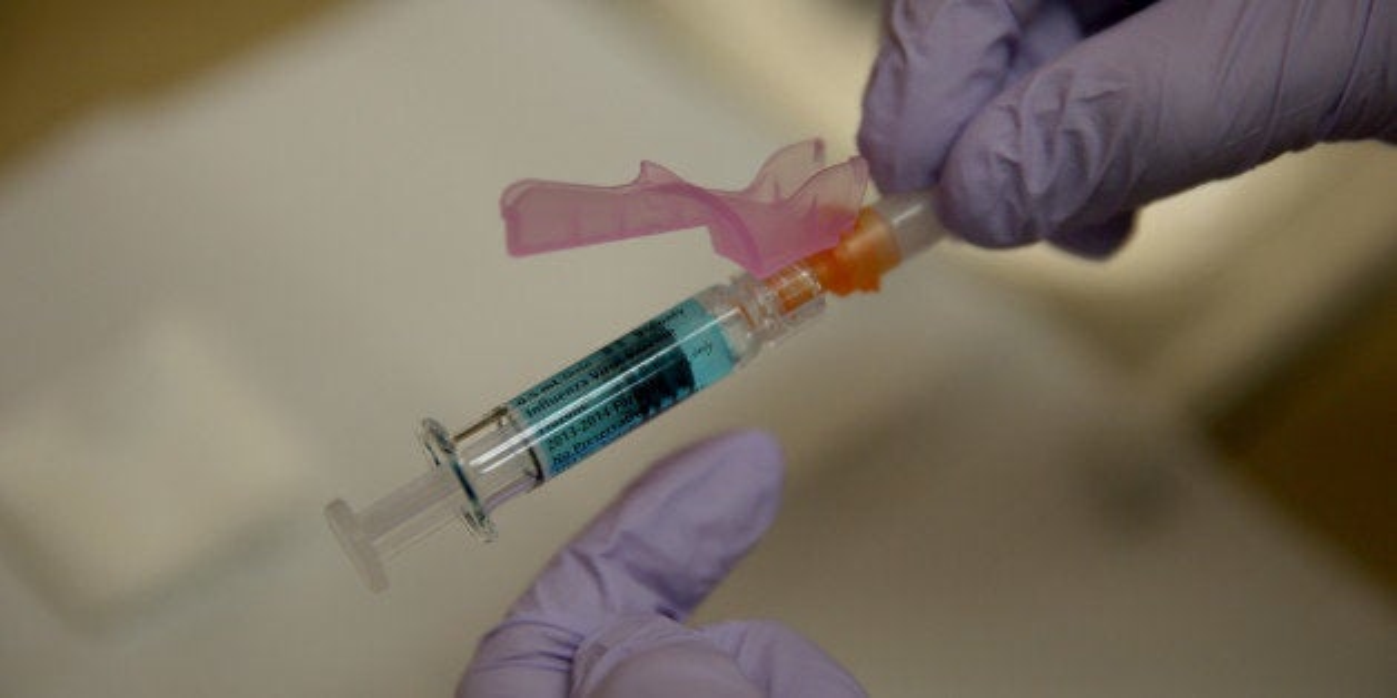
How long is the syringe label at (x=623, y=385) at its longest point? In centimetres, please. Roughly 3.1 centimetres.
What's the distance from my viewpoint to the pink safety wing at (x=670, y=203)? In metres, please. It's 0.234 metres away.
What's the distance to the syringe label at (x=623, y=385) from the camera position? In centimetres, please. Close to 24.8 centimetres.
